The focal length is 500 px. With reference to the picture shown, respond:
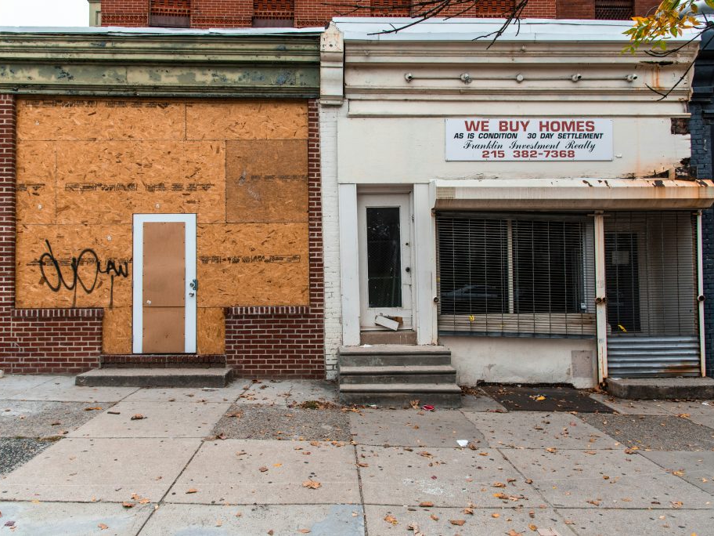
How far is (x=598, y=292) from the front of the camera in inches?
299

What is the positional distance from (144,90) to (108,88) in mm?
525

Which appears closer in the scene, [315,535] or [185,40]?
[315,535]

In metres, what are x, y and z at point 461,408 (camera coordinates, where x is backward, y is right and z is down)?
(-6.41, 1.31, 1.77)

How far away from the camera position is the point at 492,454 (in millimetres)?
4856

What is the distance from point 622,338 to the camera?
7.58m

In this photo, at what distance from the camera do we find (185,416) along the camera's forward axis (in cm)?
563

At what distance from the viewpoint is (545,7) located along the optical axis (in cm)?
870

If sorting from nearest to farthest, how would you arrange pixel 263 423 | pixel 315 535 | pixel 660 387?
pixel 315 535 → pixel 263 423 → pixel 660 387

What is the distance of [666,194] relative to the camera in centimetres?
728

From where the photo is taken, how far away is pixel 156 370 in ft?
23.5

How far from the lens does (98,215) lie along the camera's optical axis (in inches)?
290

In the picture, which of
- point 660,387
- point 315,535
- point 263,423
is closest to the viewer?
point 315,535

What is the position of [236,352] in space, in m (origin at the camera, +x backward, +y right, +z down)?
(-7.41, -1.78, 1.25)

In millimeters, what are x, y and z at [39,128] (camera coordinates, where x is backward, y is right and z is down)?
(-7375, -4748, -2089)

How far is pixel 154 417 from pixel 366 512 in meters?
3.06

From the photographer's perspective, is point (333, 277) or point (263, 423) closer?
point (263, 423)

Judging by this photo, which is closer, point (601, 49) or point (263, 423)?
point (263, 423)

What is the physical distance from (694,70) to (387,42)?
4.71 m

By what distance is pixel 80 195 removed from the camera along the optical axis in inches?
290

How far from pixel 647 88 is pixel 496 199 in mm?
3039

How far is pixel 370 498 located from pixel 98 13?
1446cm

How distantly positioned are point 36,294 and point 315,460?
17.5ft
